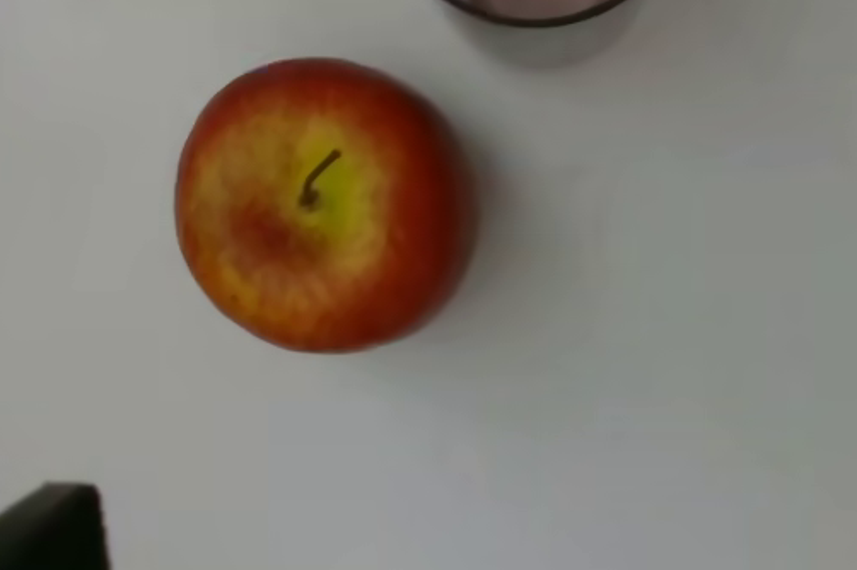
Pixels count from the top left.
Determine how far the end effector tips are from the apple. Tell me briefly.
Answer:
Looks like 150 mm.
